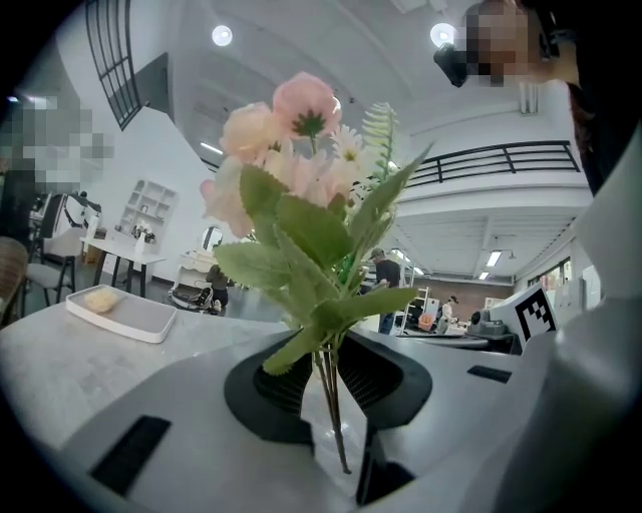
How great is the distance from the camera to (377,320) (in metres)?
0.550

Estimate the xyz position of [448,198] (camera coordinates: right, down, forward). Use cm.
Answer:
(196.8, -87.5, 187.2)

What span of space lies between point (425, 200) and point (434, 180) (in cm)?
61.1

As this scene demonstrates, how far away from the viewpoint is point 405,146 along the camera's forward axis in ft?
10.559

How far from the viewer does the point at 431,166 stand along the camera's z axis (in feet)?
7.659

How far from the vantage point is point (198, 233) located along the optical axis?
9.010 feet

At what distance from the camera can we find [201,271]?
254.3 cm

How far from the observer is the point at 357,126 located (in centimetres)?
372.9

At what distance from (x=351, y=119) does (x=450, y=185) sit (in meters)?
3.777

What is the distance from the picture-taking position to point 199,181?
261.5 cm

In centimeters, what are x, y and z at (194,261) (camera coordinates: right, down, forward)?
(-249.4, 11.8, 243.9)

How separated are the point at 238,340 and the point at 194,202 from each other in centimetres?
359.7

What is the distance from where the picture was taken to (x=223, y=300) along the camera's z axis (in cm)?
235.2

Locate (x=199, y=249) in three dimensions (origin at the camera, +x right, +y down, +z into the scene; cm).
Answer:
(-261.1, -10.6, 270.2)

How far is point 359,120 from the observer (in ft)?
11.729

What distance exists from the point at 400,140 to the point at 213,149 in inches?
313.57

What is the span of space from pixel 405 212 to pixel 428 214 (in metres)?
0.393

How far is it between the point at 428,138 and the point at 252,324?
469.3cm
